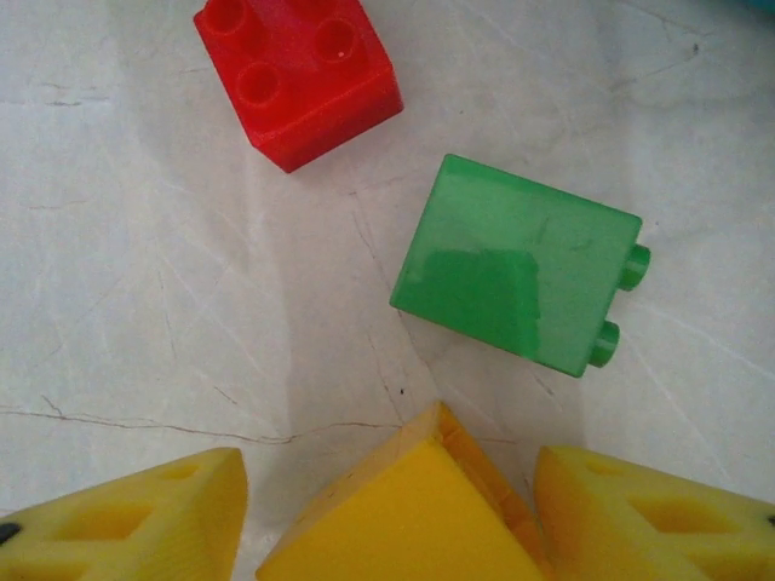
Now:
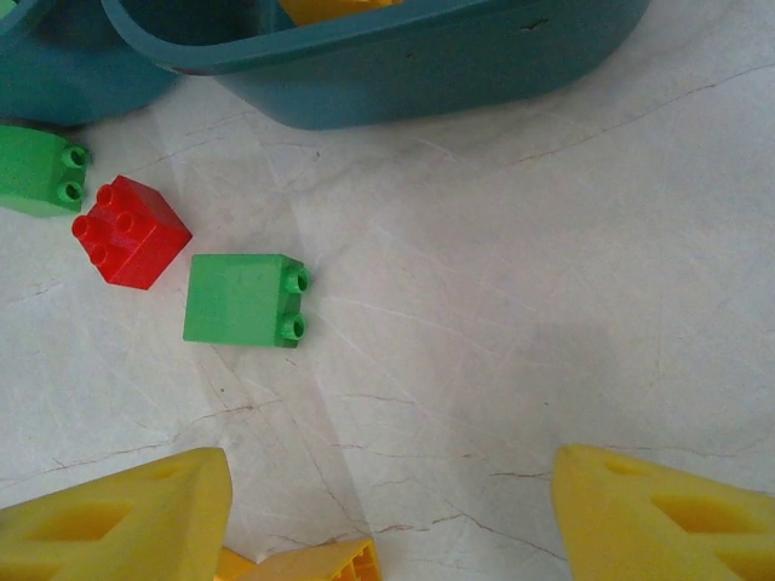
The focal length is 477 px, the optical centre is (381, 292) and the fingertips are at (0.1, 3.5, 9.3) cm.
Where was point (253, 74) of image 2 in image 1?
out of view
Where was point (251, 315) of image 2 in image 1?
[549, 309]
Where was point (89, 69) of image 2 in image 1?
out of view
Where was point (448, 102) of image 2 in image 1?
out of view
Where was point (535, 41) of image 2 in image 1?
out of view
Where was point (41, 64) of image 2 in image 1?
out of view
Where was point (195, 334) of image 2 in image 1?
[418, 303]
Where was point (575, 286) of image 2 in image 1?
out of view
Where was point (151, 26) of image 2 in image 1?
out of view
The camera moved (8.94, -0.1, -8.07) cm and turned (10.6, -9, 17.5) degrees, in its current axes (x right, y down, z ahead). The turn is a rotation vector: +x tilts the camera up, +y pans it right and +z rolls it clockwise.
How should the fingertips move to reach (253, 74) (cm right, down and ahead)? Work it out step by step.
In image 1: out of view, so can't triangulate
Depth by eye ≈ 12.7 cm
Right of the camera = (x - centre x) · depth / focal length = (253 - 381) · 12.7 / 477 = -3.4 cm
Down from the camera = (y - centre y) · depth / focal length = (74 - 292) · 12.7 / 477 = -5.8 cm
Offset = (right, down, depth) - fingertips = (-3.4, -5.8, 12.7) - (0.1, 3.5, 9.3) = (-3.5, -9.3, 3.4) cm
Between the fingers? no
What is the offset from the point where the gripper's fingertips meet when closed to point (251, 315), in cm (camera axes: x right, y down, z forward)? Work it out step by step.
In image 1: (549, 309)
Lens distortion: small
Corrected for the turn = (549, 309) rotated by (-10.6, 9, -17.5) degrees = (652, 334)
Shift in x = 652 - 251 = 401 px
Pixels from centre = 652 - 381 = 271 px
Depth = (focal length · move right - pixels from centre · move ahead) / shift = (477 · 8.94 - 271 · (-8.07)) / 401 = (4264.38 - (-2186.97)) / 401 = 6451.35 / 401 = 16.1 cm
Right of the camera = (x - centre x) · depth / focal length = (251 - 381) · 16.1 / 477 = -4.4 cm
Down from the camera = (y - centre y) · depth / focal length = (315 - 292) · 16.1 / 477 = 0.8 cm
Offset = (right, down, depth) - fingertips = (-4.4, 0.8, 16.1) - (0.1, 3.5, 9.3) = (-4.5, -2.7, 6.8) cm
Between the fingers? no
